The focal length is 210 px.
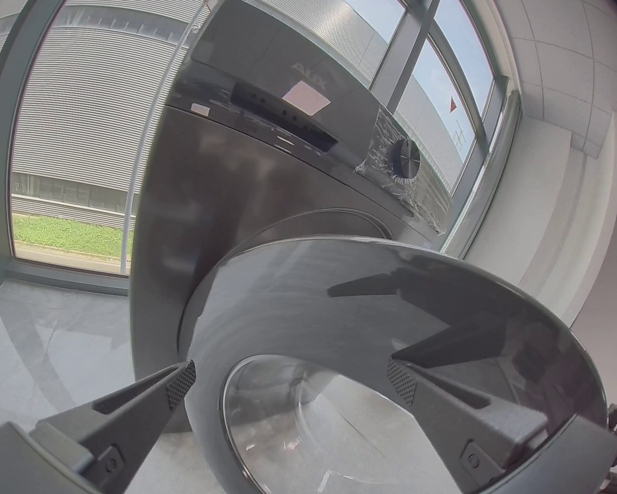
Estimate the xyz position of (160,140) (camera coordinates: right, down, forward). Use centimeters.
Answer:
(-11.9, -9.1, 13.3)

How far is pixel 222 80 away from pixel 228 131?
0.044 meters

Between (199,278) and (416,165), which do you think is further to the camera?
(416,165)

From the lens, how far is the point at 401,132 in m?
0.266

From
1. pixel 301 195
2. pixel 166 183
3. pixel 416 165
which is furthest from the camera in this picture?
pixel 416 165

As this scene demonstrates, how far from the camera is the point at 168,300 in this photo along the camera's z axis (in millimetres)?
201

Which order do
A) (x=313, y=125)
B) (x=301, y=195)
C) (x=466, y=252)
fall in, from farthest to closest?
1. (x=466, y=252)
2. (x=301, y=195)
3. (x=313, y=125)

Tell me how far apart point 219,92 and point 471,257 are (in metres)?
2.450

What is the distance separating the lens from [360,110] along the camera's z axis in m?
0.213

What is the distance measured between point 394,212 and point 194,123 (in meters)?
0.303

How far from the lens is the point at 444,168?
141.0cm

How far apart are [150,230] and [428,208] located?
44.4 cm

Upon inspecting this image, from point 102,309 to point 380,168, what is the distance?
3.283 ft

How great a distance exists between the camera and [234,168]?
7.00 inches

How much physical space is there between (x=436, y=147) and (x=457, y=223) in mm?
911

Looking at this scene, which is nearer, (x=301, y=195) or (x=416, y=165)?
(x=301, y=195)

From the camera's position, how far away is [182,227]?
176 millimetres

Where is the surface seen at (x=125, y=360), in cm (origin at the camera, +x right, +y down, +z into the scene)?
(-58.9, 36.5, 45.1)

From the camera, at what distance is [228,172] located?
6.94 inches

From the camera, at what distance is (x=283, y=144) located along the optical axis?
18.9 centimetres

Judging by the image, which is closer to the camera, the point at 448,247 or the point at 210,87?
the point at 210,87

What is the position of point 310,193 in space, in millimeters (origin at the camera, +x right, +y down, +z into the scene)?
(3, -62, 234)

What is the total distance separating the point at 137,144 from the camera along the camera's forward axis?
1.774 ft
